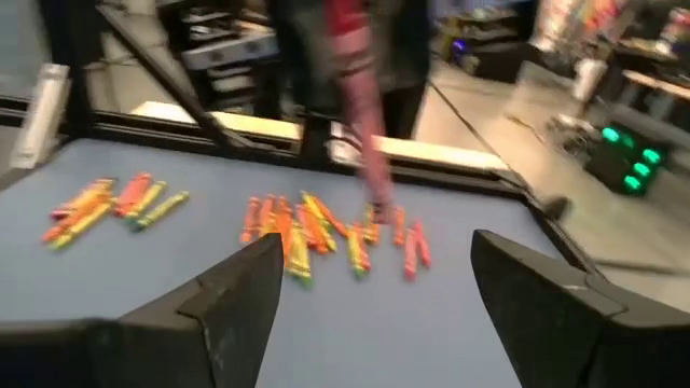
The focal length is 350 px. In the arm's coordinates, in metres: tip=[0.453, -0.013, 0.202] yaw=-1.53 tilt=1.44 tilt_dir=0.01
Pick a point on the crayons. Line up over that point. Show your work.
Crayons: pixel (322, 229)
Going straight down, the gripper lands: below the image
Gap right in the image ≈ -0.003 m
Gap up in the image ≈ 0.276 m
Image right, in the arm's axes = (cos(yaw), sin(yaw)) = (cos(-1.53), sin(-1.53)) = (0.041, -0.999)
Image up, in the arm's axes = (-sin(yaw), cos(yaw)) = (0.999, 0.041)
Move = gap right * image right + gap up * image up = -0.003 * (0.041, -0.999) + 0.276 * (0.999, 0.041) = (0.276, 0.014) m
New position = tip + move = (0.453, -0.013) + (0.276, 0.014) = (0.729, 0.001) m
Distance to move = sqrt(0.276^2 + 0.014^2) = 0.276 m
Lined up before moving (within 0.02 m)? 0.276 >= 0.02, so no
